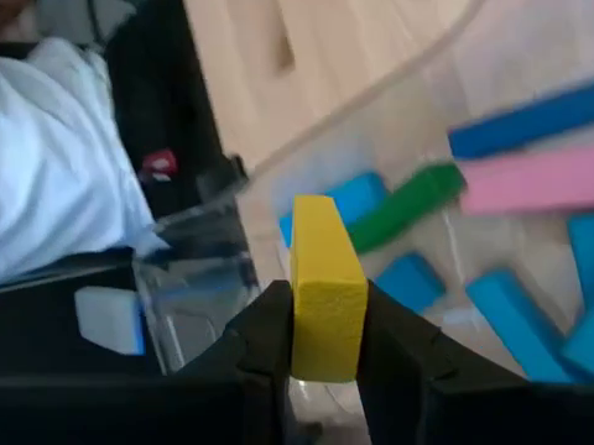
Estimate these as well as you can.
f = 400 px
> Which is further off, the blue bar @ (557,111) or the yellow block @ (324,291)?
the blue bar
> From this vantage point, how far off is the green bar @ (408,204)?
approximately 8.1 inches
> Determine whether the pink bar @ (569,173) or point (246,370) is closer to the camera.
point (246,370)
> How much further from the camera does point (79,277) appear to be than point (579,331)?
approximately 24.5 inches
